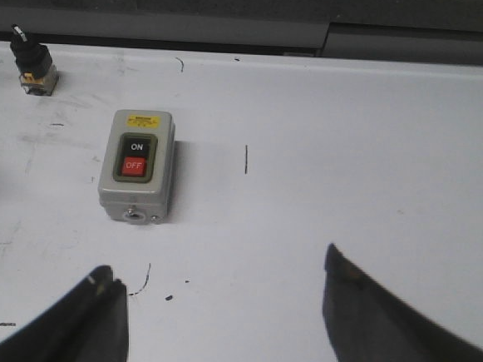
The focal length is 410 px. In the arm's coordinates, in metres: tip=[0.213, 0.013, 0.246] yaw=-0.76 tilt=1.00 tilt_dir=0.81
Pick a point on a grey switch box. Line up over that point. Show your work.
Grey switch box: pixel (135, 181)
Going straight down, the gripper lands: below the image
Offset right in the image: about -0.073 m
Offset up in the image: about 0.161 m
Image right, in the arm's axes = (cos(yaw), sin(yaw)) = (cos(-0.76), sin(-0.76)) = (0.725, -0.689)
Image up, in the arm's axes = (-sin(yaw), cos(yaw)) = (0.689, 0.725)
Move = offset right * image right + offset up * image up = -0.073 * (0.725, -0.689) + 0.161 * (0.689, 0.725) = (0.058, 0.167) m
New position = tip + move = (0.213, 0.013) + (0.058, 0.167) = (0.271, 0.180) m
Length of the move = sqrt(0.058^2 + 0.167^2) = 0.177 m
Lined up to begin with (within 0.02 m)? 0.177 >= 0.02, so no
